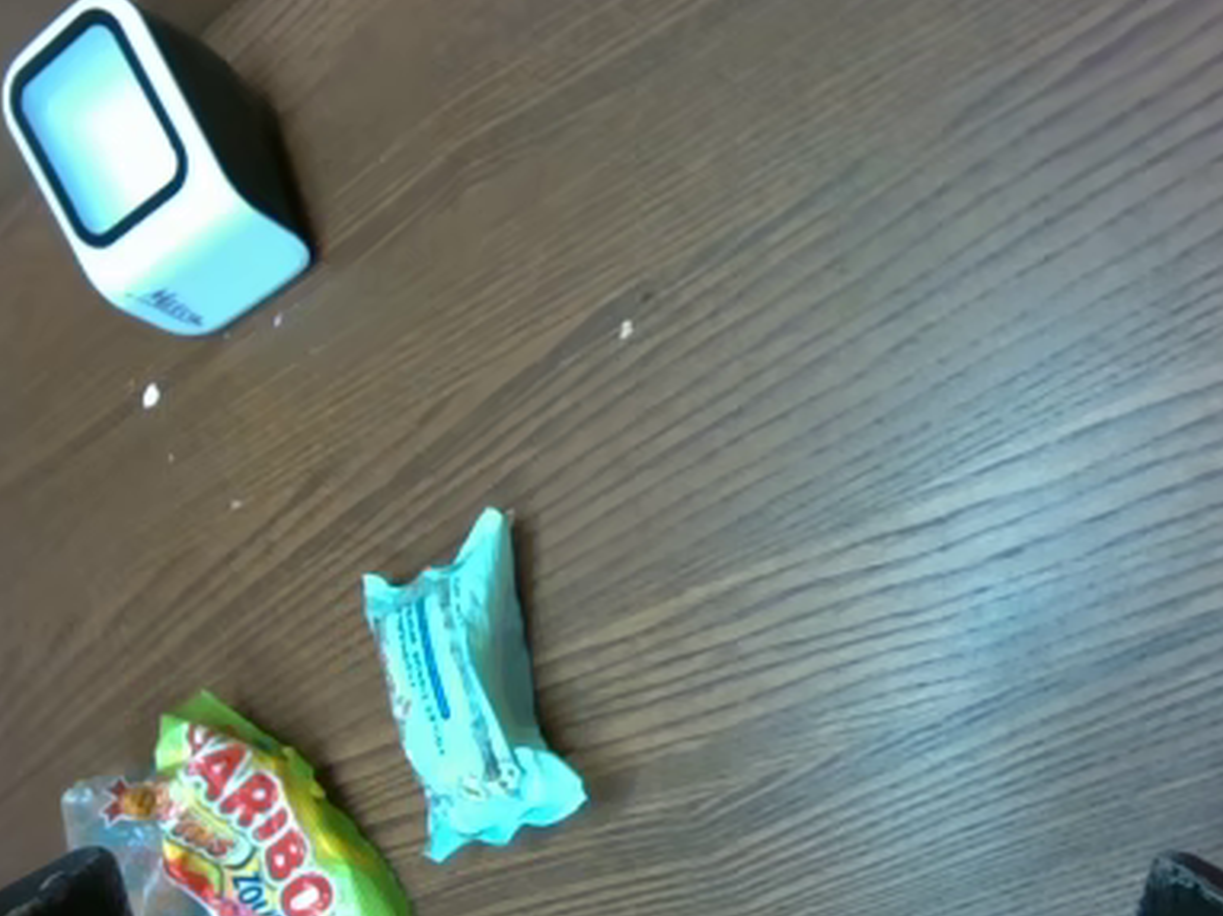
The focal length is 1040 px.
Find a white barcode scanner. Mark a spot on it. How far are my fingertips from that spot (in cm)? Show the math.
Where the fingertips would meet: pixel (623, 909), depth ≈ 9.5 cm
White barcode scanner: pixel (142, 129), depth ≈ 44.0 cm
Ahead = object depth − fingertip depth = 44.0 − 9.5 = 34.5 cm
Right of the fingertips ≈ -20.7 cm
Down from the fingertips ≈ -20.6 cm
Distance = √(ahead² + right² + down²) = √(34.5² + (-20.7)² + (-20.6)²) = 45.2 cm
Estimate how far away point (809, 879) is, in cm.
36.0
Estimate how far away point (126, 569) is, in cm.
52.8
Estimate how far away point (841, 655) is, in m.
0.361
